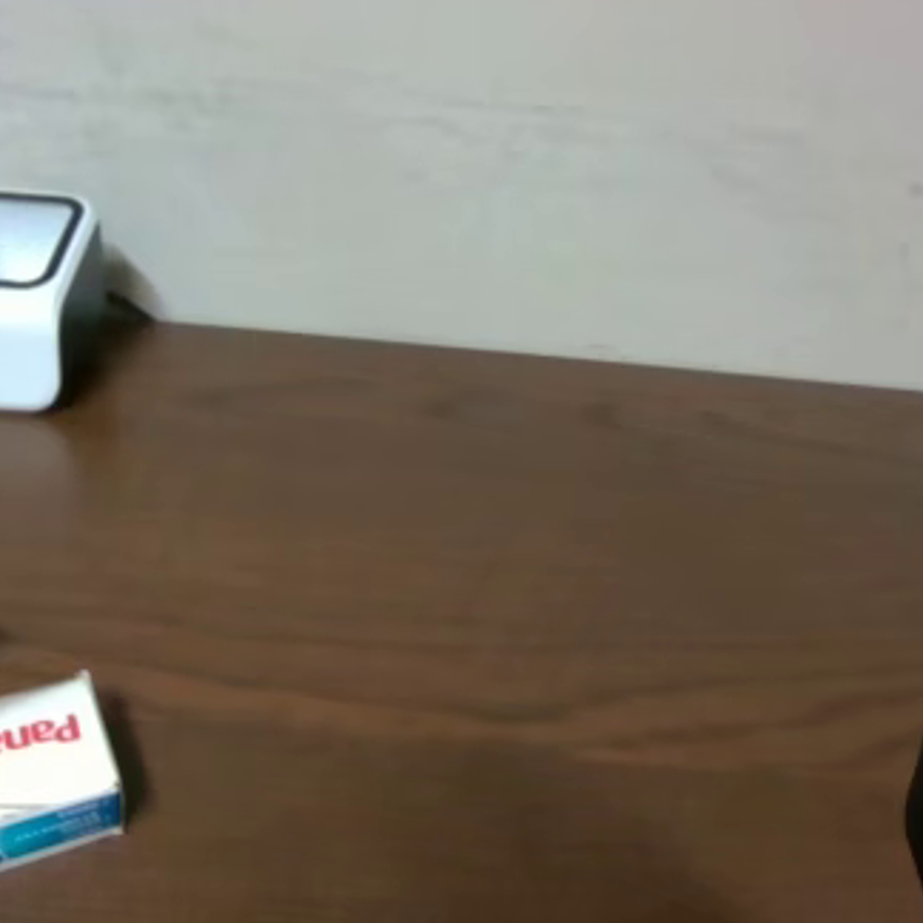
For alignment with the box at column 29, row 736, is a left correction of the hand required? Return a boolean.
True

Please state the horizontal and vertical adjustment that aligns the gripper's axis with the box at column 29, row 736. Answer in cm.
It's 11.8 centimeters to the left and 10.9 centimeters down.

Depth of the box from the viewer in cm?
It's 26.8 centimeters away.

